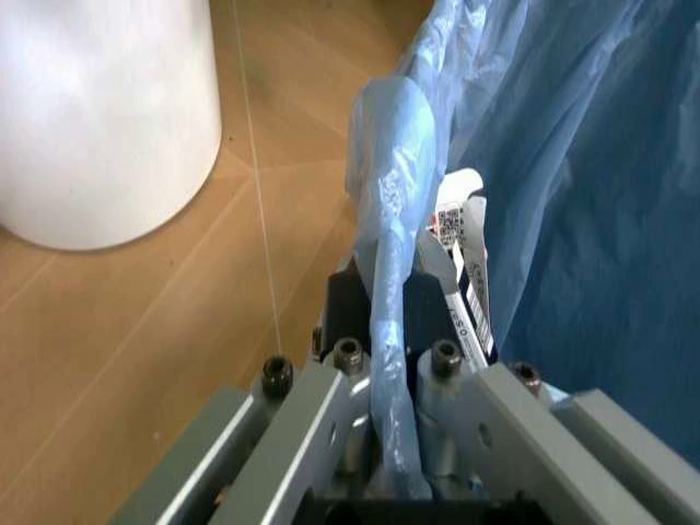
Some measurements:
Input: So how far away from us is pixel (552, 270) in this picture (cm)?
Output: 21
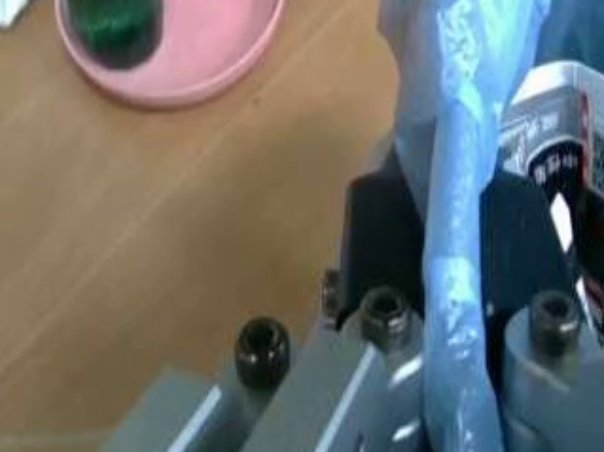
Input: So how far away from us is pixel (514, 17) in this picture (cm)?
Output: 11
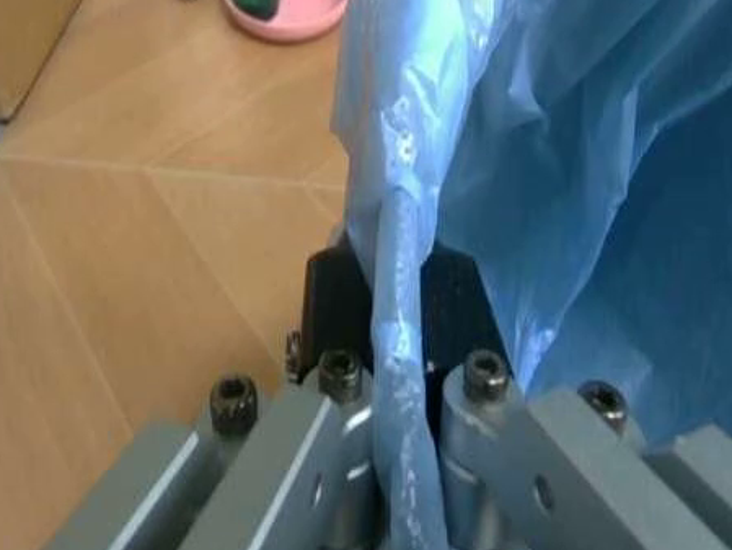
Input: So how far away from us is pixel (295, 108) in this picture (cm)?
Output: 71
